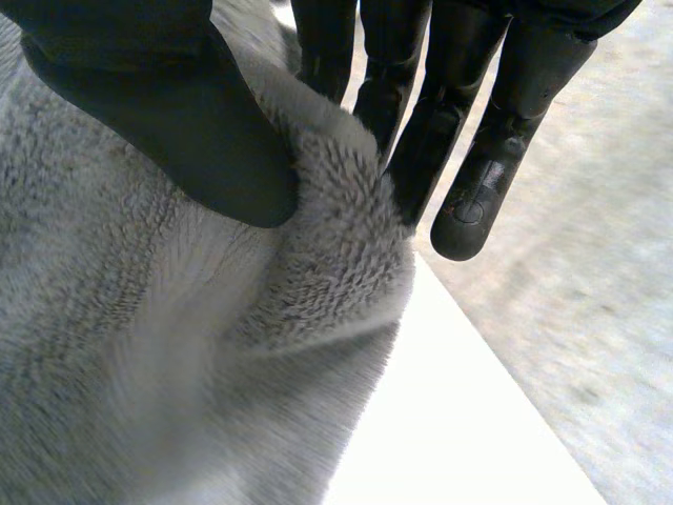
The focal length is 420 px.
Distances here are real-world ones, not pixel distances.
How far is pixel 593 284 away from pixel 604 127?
22.4cm

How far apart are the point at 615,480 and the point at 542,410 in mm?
113

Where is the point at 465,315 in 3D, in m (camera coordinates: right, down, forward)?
(0.215, 0.107, 0.670)

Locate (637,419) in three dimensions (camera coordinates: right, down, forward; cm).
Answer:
(39.7, 22.2, 53.4)

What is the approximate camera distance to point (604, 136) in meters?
0.58

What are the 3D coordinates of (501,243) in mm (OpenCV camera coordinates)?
(265, -9, 650)

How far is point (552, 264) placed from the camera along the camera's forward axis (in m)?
0.61

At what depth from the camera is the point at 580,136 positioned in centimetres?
60.0

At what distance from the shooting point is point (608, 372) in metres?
0.56

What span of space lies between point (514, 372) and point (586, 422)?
107mm

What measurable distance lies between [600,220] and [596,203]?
0.03 metres

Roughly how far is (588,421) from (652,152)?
37.6cm

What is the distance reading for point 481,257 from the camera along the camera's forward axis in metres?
0.67

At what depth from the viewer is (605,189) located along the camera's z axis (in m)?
0.58

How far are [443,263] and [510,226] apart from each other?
12.2 centimetres

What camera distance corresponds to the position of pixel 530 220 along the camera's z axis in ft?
2.06

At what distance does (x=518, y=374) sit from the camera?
61.8cm

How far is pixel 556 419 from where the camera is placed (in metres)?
0.58
